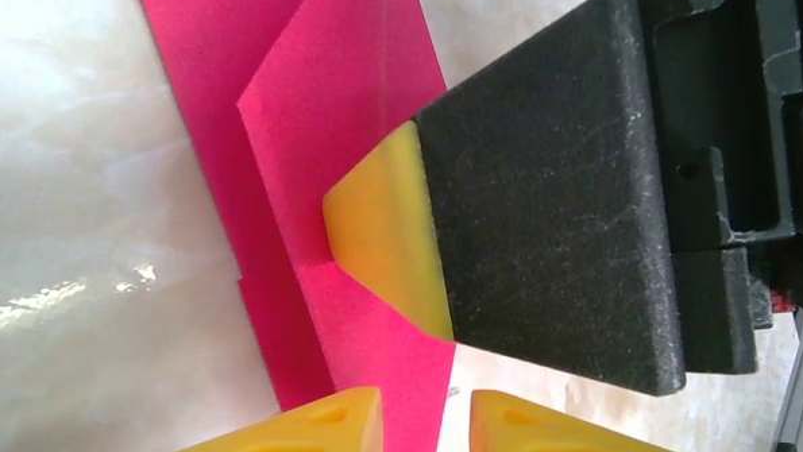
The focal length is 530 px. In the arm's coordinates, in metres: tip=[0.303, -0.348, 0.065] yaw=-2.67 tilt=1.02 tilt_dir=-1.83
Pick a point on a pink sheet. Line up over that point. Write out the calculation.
Pink sheet: at (338, 68)
Where the gripper would land: (285, 396)
Error right in the picture ≈ 0.010 m
Error up in the picture ≈ 0.088 m
Picture right, in the arm's axes = (cos(yaw), sin(yaw)) = (cos(-2.67), sin(-2.67)) = (-0.891, -0.454)
Picture up, in the arm's axes = (-sin(yaw), cos(yaw)) = (0.454, -0.891)
Move = error right × picture right + error up × picture up = 0.010 × (-0.891, -0.454) + 0.088 × (0.454, -0.891) = (0.031, -0.083) m
Target = tip + move = (0.303, -0.348) + (0.031, -0.083) = (0.334, -0.431) m
Length of the move = √(0.031² + (-0.083)²) = 0.089 m
Lined up before moving (within 0.02 m)? 0.089 ≥ 0.02, so no
